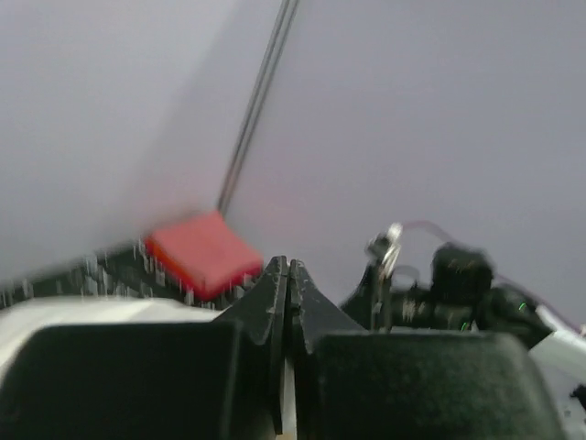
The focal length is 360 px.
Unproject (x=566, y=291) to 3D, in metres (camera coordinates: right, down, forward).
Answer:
(0.577, 0.143, 0.749)

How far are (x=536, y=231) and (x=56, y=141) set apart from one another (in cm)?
93.7

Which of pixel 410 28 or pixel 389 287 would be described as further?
pixel 410 28

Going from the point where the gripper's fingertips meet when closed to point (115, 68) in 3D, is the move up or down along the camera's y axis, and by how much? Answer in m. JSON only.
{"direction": "up", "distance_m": 0.283}

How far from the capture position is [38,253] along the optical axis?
2.238 ft

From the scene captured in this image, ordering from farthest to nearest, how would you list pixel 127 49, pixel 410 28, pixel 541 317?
pixel 410 28, pixel 127 49, pixel 541 317

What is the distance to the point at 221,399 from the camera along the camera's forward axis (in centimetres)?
3.2

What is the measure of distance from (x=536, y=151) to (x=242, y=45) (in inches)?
26.61

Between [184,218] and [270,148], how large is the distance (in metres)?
0.316

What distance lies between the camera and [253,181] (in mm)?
1066

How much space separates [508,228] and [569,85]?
0.298 m

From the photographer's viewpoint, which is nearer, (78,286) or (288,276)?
(288,276)

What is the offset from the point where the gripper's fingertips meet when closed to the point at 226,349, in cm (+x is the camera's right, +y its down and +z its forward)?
(-0.5, -0.7, -11.3)

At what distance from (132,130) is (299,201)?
0.467 meters

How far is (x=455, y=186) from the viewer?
80.6 centimetres

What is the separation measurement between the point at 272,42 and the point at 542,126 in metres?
0.640

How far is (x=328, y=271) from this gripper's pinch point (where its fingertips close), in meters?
0.871

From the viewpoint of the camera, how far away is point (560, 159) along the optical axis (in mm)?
706

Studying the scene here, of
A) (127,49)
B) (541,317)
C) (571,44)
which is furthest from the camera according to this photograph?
(571,44)

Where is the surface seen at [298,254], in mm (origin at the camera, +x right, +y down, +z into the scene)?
(11, 89, 1035)

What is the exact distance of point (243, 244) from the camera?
40.23 inches

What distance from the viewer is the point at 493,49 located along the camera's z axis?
720 millimetres

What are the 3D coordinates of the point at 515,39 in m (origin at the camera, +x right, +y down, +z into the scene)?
(0.438, -0.364, 0.701)

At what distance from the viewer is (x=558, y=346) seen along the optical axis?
1.462 ft

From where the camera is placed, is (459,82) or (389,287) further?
(459,82)

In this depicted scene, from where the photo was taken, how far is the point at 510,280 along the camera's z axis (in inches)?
31.24

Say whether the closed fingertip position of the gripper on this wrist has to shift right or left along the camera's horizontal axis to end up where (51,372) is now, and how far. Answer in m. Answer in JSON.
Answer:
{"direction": "left", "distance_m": 0.020}
